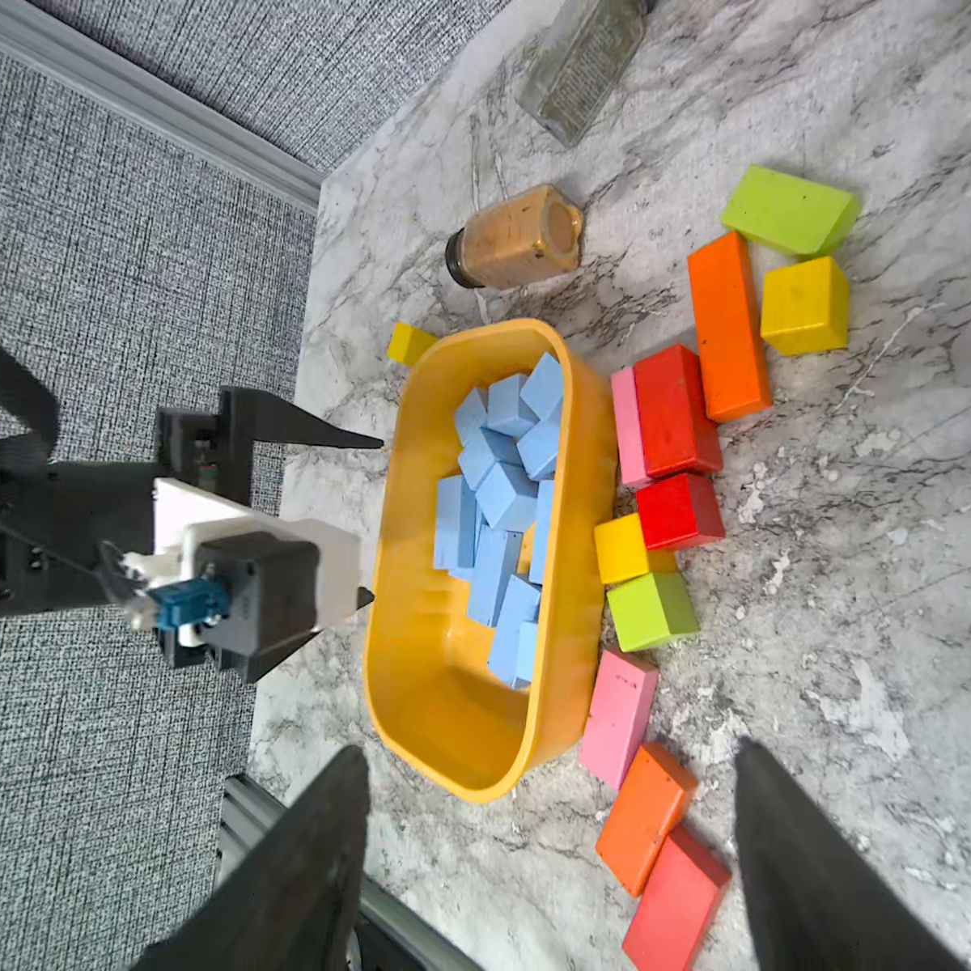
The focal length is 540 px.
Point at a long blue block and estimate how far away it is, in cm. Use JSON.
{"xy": [498, 551], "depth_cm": 37.2}
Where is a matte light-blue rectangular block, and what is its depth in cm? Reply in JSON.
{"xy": [509, 493], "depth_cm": 35.6}
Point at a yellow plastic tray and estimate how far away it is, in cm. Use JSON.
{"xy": [471, 730], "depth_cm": 35.8}
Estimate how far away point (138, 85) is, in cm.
63.9
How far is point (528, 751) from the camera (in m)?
0.26
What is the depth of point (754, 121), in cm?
31.2
